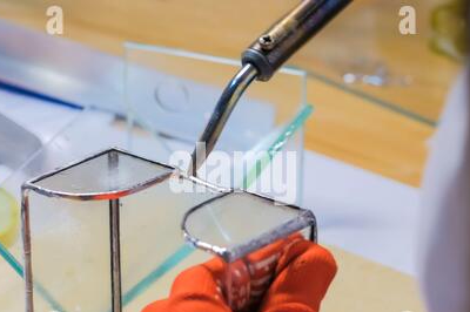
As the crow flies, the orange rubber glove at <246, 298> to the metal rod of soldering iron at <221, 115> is 4.6 inches.
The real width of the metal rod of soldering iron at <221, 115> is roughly 0.3 inches.
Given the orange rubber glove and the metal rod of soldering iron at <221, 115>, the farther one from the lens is the metal rod of soldering iron.
